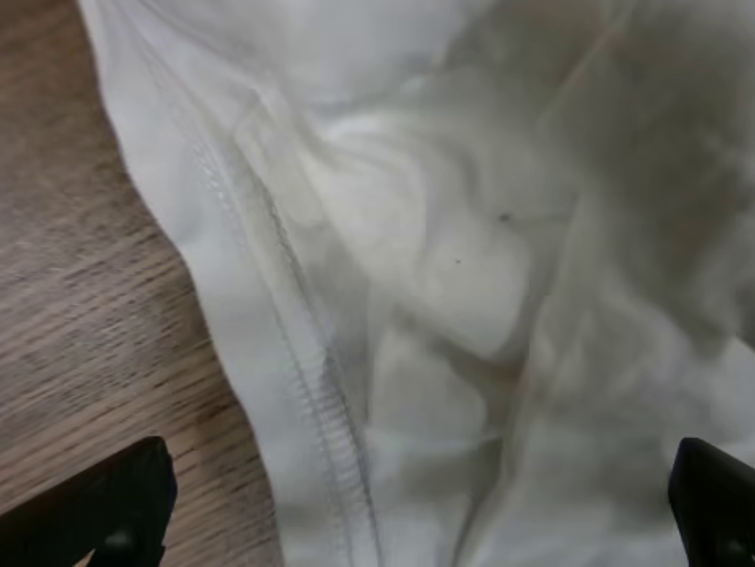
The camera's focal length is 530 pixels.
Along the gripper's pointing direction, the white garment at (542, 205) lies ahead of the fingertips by 0.035 m.
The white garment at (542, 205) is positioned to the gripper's right.
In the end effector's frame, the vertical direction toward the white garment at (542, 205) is up.
